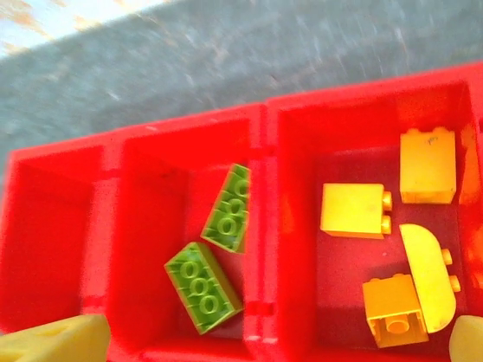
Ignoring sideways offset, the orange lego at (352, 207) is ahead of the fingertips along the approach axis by 12.8 centimetres.
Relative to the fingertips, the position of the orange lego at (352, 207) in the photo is higher.
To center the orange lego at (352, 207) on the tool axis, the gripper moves 4.6 centimetres to the right and 2.5 centimetres down.
